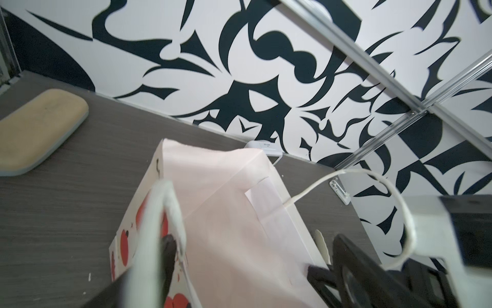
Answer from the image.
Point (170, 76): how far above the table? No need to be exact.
10 centimeters.

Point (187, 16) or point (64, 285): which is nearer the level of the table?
Point (64, 285).

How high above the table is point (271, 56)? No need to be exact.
27 centimeters.

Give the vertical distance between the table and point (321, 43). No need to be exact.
37 centimeters.

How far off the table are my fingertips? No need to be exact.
31 centimeters.

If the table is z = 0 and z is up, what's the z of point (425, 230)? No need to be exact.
36 centimeters.

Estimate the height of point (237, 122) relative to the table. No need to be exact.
4 centimeters.

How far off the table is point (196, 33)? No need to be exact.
23 centimeters.

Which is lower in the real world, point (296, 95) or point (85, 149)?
Point (85, 149).

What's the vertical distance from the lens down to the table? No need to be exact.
40 centimeters.

